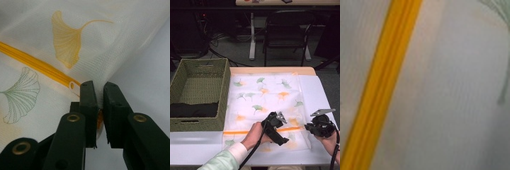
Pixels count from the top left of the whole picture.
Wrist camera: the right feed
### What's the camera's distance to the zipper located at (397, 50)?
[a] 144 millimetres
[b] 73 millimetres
[a]

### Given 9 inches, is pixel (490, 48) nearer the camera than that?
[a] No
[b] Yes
[b]

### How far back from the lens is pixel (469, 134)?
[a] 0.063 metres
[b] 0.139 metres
[b]

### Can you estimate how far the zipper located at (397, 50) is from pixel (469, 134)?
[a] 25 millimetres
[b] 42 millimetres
[b]

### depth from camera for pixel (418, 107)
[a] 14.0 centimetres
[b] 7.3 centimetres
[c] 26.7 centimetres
[a]

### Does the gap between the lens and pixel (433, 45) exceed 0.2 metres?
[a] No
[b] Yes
[a]

